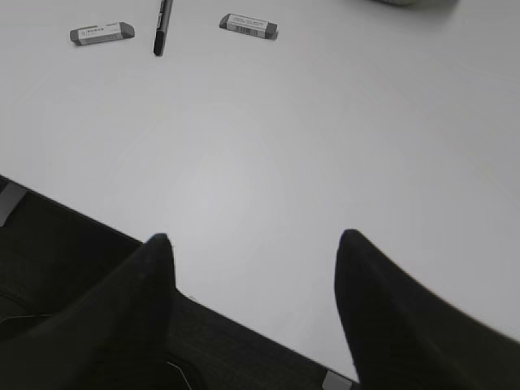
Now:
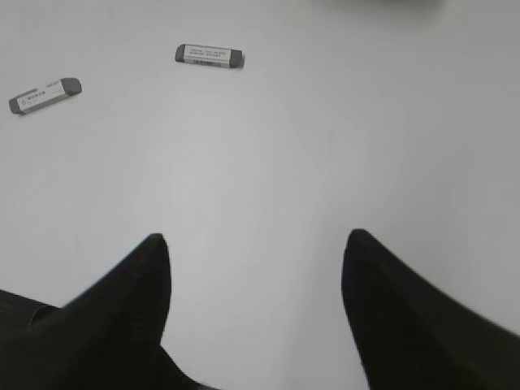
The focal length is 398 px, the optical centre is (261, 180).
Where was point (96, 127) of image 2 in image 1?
[139, 64]
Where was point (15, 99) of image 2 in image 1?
[77, 30]
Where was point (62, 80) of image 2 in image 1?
[120, 23]
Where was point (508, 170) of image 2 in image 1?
[506, 145]
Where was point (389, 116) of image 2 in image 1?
[400, 90]
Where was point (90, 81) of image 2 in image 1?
[143, 30]
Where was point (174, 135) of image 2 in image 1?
[206, 78]
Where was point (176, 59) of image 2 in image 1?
[220, 25]
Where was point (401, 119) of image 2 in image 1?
[410, 94]
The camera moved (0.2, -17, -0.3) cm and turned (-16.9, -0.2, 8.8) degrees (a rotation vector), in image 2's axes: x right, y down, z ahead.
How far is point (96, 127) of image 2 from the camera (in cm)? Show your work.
In image 1: (139, 64)
Lens distortion: small
Corrected for the turn = (139, 64) rotated by (16.9, 0.2, -8.8) degrees = (96, -55)
Parallax in y = -55 - 127 = -182 px
Pixels from centre = -55 - 180 = -235 px
Depth = (focal length × move down - pixels from centre × move ahead) / parallax = (398 × (-17) - (-235) × (-0.3)) / (-182) = (-6766 - 70.5) / (-182) = -6836.5 / (-182) = 37.6 cm
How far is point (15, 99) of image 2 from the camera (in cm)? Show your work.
In image 1: (77, 30)
Lens distortion: small
Corrected for the turn = (77, 30) rotated by (16.9, 0.2, -8.8) degrees = (14, -87)
Parallax in y = -87 - 99 = -186 px
Pixels from centre = -87 - 180 = -267 px
Depth = (focal length × move down - pixels from centre × move ahead) / parallax = (398 × (-17) - (-267) × (-0.3)) / (-186) = (-6766 - 80.1) / (-186) = -6846.1 / (-186) = 36.8 cm
